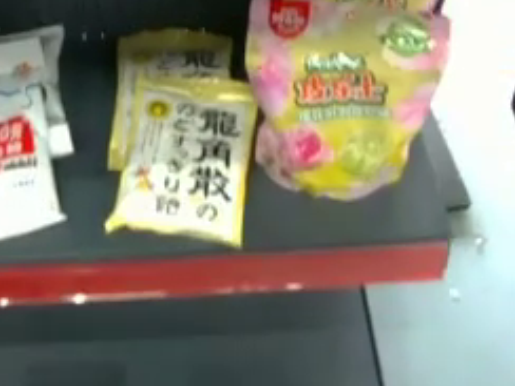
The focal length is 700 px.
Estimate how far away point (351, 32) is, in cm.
60.8
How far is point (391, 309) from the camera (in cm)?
115.0
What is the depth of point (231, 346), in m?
1.012
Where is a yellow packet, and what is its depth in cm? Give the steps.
Pixel: (182, 182)
Endpoints: (132, 150), (247, 164)
Size in the image = sqrt((247 - 132)^2 + (164 - 150)^2) = 116 px
True size: about 11.8 cm
Depth = focal length * true size / size in the image = 700 * 11.8 / 116 = 71.2 cm
